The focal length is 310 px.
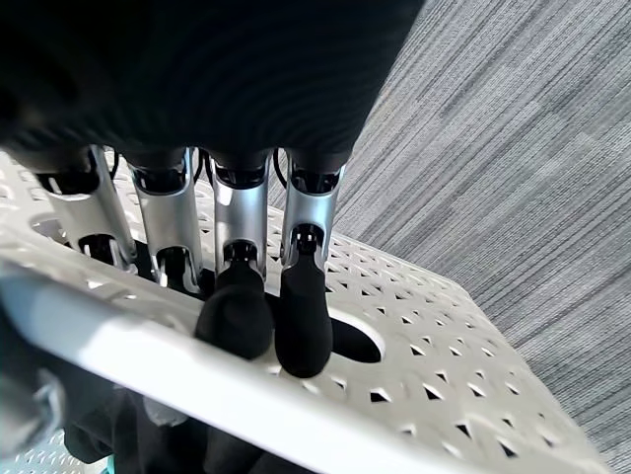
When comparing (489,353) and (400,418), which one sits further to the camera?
(489,353)

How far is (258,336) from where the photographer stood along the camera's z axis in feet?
0.25

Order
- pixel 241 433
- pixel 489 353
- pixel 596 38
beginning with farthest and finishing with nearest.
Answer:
pixel 596 38 → pixel 489 353 → pixel 241 433

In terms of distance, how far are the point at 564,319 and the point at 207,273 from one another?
0.67 m

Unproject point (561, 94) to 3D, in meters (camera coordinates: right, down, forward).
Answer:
(0.449, -0.271, 0.533)

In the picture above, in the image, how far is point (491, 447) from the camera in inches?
3.29

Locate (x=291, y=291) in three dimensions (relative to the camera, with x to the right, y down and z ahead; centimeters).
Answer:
(-0.3, 1.3, 9.9)

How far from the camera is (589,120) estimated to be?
512mm

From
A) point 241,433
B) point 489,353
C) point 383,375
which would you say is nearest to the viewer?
point 241,433

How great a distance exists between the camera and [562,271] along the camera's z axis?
21.74 inches

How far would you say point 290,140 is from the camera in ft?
0.21

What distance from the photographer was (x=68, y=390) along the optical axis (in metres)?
0.07

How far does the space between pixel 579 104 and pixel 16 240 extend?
738mm

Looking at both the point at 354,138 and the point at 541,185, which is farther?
the point at 541,185

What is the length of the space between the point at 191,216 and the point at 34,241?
44mm

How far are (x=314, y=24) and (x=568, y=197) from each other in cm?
68.1

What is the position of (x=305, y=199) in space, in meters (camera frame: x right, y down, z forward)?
(0.002, -0.018, 0.106)

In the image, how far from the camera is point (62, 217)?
8.7 cm

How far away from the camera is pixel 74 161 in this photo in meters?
0.07

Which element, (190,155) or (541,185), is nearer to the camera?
(190,155)

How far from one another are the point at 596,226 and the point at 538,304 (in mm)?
161

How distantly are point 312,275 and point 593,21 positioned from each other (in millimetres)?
722

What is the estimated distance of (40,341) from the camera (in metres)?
0.07
